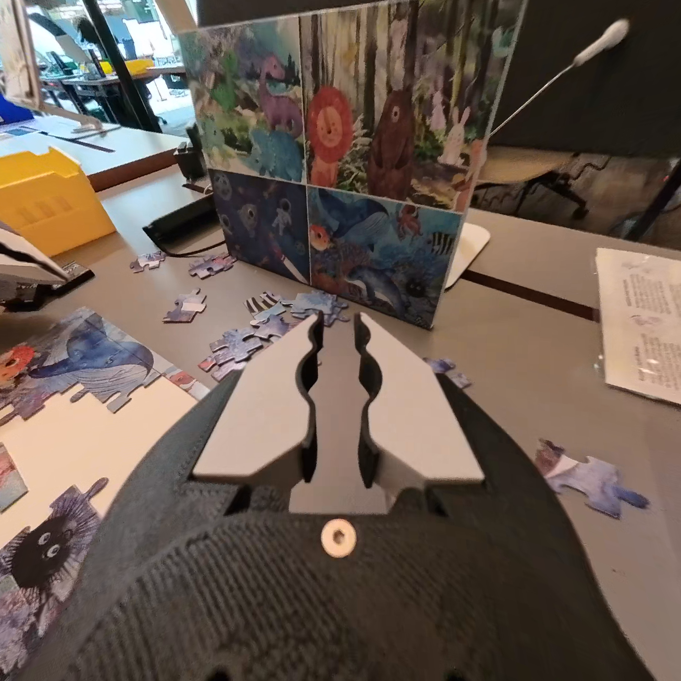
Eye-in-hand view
Prompt: What is the distance between the camera and the yellow bin at (44, 206)?
Response: 16.3 inches

Prompt: Identify the one closer to the camera: the spot at (455, 147) or the spot at (210, 378).
Response: The spot at (455, 147)

Prompt: Give the depth of the box at (331, 166) relative to the camera.
Response: 10.0 inches

Prompt: Where along the depth axis is the paper sheet at (641, 320), counting from the camera?
Response: 10.6 inches

Prompt: Which is farther out, the spot at (93, 156) or the spot at (417, 337)?
Response: The spot at (93, 156)

